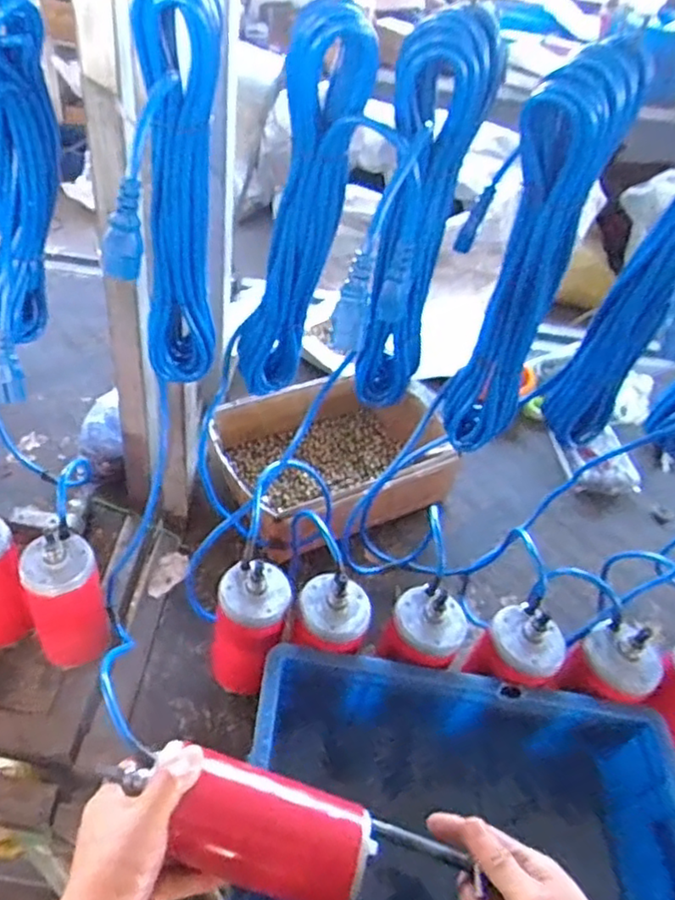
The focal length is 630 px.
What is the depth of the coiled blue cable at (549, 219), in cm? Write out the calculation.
Edge pixels: (622, 37), (455, 448)
Physical size ≈ 37.1 cm
Size in pixels = √((622 − 455)² + (448 − 37)²) = 444 px
Distance from the camera = focal length × physical size ÷ size in pixels = 630 × 37.1 ÷ 444 = 52.6 cm
